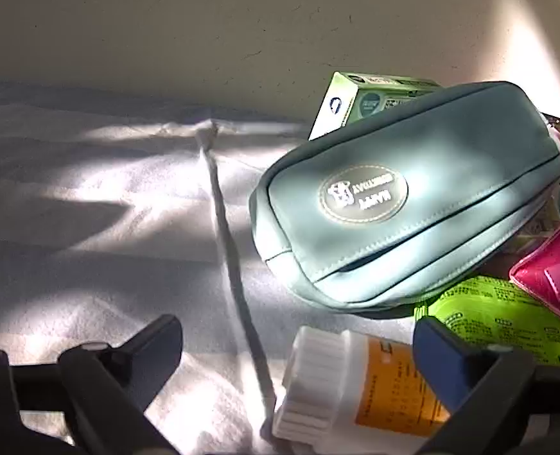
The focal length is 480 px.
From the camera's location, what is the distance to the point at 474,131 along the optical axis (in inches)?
10.76

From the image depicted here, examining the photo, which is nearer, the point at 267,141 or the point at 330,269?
the point at 330,269

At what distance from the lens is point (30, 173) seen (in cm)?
28.7

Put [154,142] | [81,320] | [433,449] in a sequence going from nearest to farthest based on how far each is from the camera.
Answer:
[433,449] → [81,320] → [154,142]

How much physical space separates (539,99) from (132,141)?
1.456 feet

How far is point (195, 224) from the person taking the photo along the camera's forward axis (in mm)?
282

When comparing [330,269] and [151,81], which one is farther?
[151,81]

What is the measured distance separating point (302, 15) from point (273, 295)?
280 mm

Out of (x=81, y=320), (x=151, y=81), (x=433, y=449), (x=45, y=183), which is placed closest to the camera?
(x=433, y=449)

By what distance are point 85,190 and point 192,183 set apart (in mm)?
72

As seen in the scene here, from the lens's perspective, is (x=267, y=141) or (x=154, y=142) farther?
(x=267, y=141)

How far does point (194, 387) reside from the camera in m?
0.192

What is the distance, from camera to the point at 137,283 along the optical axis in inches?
9.19

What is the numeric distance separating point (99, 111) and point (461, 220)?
0.993ft

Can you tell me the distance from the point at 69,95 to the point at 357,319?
12.83 inches

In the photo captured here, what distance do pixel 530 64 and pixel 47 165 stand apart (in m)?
0.484

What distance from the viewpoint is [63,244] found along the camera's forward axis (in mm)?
242

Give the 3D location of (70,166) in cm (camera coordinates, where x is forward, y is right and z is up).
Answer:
(30.5, -14.3, 4.1)

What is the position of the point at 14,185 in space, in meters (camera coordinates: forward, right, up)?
(0.272, -0.170, 0.026)

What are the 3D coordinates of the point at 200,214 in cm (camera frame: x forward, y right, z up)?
(29.1, -4.9, 0.8)

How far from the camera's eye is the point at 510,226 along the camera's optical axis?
259 millimetres

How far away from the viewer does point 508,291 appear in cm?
24.7

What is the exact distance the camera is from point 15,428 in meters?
0.063
